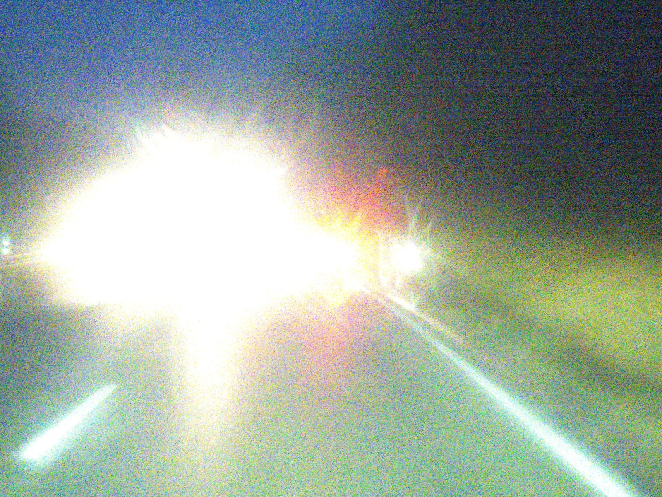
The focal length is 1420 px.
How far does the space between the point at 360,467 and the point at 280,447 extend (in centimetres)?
118

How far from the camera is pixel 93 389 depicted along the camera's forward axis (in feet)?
40.7

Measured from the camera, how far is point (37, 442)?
9.57 metres

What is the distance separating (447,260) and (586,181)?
428 cm

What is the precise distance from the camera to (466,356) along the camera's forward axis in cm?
1663

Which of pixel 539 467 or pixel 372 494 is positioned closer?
pixel 372 494

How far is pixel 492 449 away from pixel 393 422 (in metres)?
1.58

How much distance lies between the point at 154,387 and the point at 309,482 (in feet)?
16.1

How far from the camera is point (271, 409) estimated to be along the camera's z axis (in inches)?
446

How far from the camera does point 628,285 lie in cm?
1868

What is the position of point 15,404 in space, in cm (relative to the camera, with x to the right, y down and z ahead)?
(-256, 126, 1151)

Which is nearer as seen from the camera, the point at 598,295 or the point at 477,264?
the point at 598,295

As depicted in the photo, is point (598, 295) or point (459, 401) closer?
point (459, 401)

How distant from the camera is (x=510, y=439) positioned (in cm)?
995

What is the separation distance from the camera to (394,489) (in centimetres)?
815

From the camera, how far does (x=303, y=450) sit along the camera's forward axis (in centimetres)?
961

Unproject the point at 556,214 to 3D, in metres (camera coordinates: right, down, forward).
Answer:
(5.91, -0.89, 37.11)

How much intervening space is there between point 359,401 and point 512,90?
31838 mm

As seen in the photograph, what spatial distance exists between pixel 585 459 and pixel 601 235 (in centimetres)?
1717

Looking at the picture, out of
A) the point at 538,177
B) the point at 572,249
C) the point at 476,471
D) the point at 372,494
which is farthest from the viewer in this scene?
the point at 538,177

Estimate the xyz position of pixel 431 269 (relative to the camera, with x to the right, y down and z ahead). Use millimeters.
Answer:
(2286, 469, 32312)

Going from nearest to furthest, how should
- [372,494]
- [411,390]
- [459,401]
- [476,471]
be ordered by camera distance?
[372,494], [476,471], [459,401], [411,390]

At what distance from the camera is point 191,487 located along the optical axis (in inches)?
325
